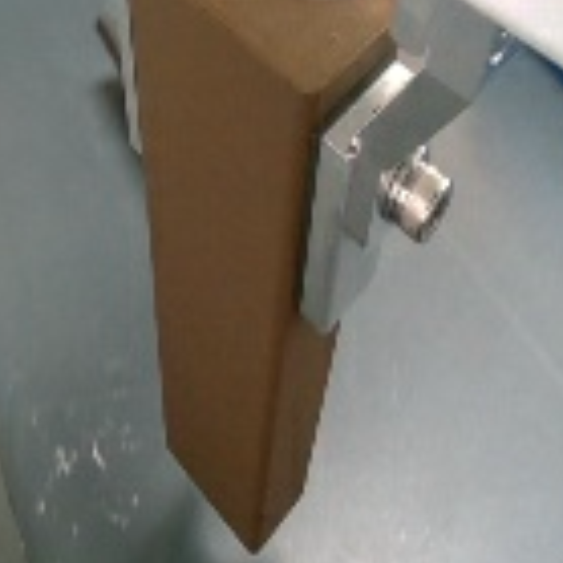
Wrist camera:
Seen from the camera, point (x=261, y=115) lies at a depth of 11.4 centimeters.
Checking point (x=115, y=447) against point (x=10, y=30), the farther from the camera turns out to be point (x=10, y=30).
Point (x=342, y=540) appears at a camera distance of 26.7 centimeters.
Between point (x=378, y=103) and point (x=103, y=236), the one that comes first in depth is point (x=378, y=103).
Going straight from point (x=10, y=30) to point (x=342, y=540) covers 35.0 centimeters.
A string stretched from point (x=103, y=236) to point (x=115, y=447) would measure 10.2 centimeters.
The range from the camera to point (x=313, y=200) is 11.8 centimeters.
